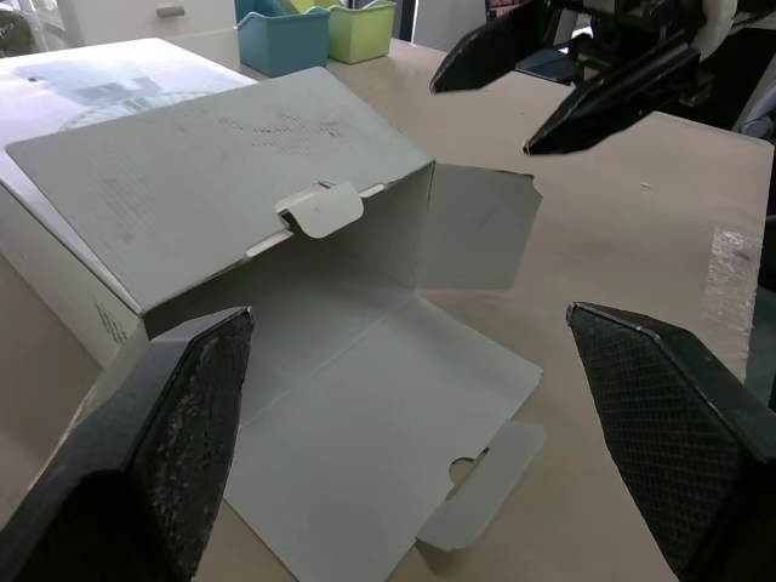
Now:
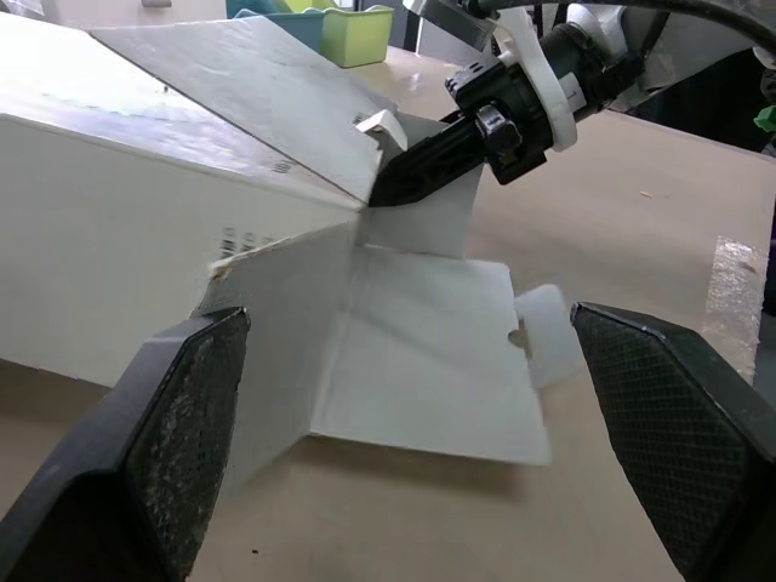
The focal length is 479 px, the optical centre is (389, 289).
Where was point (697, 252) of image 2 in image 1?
[696, 242]
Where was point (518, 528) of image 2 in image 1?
[549, 499]
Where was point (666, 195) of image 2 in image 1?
[665, 185]
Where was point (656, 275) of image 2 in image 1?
[658, 266]
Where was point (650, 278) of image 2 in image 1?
[653, 269]
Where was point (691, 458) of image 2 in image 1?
on the gripper
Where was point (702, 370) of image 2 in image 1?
on the gripper
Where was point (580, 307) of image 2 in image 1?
on the gripper
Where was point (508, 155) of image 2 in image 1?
moved
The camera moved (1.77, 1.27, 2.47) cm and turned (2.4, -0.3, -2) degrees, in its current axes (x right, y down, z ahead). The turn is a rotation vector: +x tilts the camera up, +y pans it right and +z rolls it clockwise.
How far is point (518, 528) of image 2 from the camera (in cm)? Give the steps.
In image 1: (549, 499)
Lens distortion: small
With the camera's turn undone = (549, 499) rotated by (-2.4, 0.3, 2) degrees = (547, 529)
Parallax in x = 547 - 518 = 29 px
Pixels from centre = 547 - 389 = 158 px
Depth = (focal length * move right - pixels from centre * move ahead) / parallax = (479 * 1.77 - 158 * 2.47) / 29 = (847.83 - 390.26) / 29 = 457.57 / 29 = 15.8 cm
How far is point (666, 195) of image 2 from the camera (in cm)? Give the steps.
In image 1: (665, 185)
Lens distortion: small
With the camera's turn undone = (665, 185) rotated by (-2.4, 0.3, 2) degrees = (669, 215)
Parallax in y = 215 - 195 = 20 px
Pixels from centre = 215 - 289 = -74 px
Depth = (focal length * move down - pixels from centre * move ahead) / parallax = (479 * 1.27 - (-74) * 2.47) / 20 = (608.33 - (-182.78)) / 20 = 791.11 / 20 = 39.6 cm
